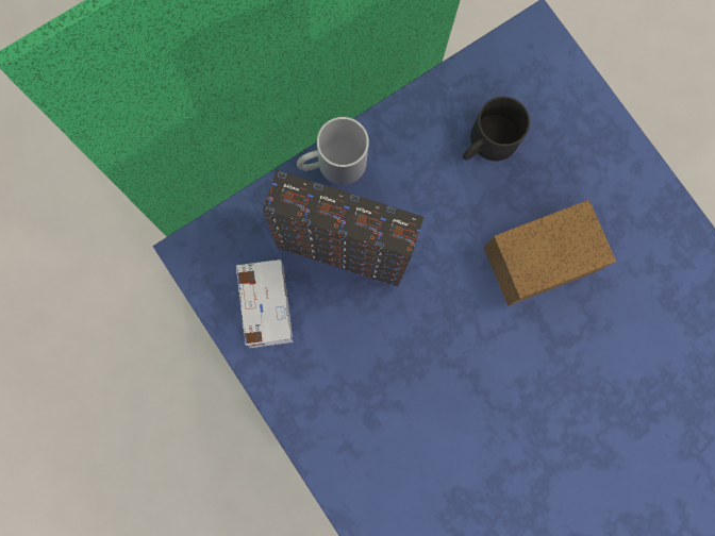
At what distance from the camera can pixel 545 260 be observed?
4.344 ft

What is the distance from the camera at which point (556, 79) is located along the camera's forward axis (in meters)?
1.476

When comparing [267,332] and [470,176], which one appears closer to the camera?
[267,332]

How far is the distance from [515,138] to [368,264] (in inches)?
14.23

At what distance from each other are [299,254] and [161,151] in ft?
1.248

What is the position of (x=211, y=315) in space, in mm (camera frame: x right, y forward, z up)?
(-236, 1399, -76)

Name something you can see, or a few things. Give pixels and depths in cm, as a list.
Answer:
- box [264, 303]: 133.0 cm
- mug [341, 150]: 144.4 cm

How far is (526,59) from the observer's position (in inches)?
58.32

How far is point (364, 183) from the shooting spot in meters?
1.440

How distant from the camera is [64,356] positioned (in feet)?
7.302

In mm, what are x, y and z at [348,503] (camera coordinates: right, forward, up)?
(-14, 1356, -367)

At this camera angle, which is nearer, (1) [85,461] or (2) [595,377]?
(2) [595,377]

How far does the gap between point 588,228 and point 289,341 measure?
497 millimetres

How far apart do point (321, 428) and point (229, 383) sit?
0.893m

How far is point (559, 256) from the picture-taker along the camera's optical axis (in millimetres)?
1325

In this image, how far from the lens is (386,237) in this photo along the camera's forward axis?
114.4cm

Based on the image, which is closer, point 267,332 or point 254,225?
point 267,332

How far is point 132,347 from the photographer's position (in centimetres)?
223.3
